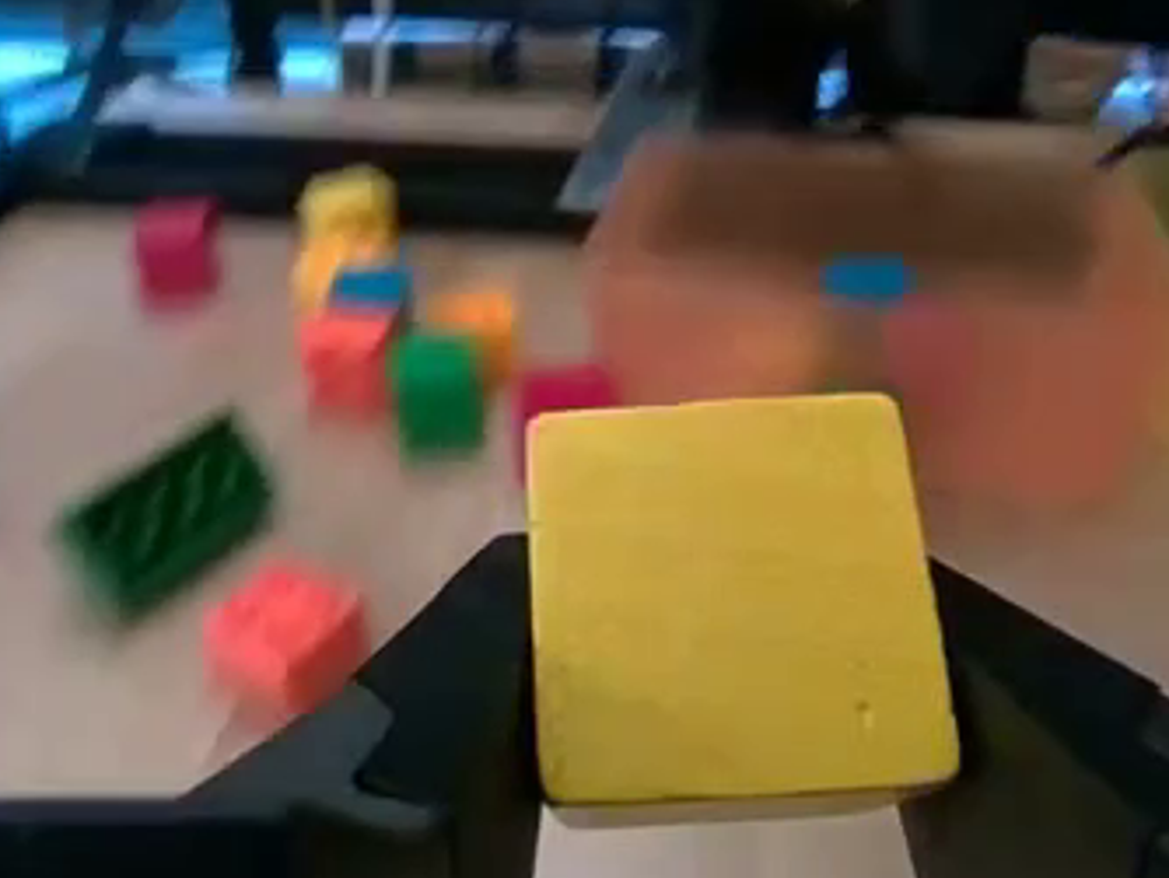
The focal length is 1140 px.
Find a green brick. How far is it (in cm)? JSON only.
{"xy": [173, 515], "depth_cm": 34.1}
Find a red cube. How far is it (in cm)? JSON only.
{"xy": [281, 631], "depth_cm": 29.8}
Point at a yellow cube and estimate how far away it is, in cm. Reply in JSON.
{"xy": [344, 204], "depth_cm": 50.0}
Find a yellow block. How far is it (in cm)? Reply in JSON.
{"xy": [743, 683], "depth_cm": 8.0}
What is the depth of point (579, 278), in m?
0.496
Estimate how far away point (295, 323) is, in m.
0.470
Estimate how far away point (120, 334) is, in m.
0.468
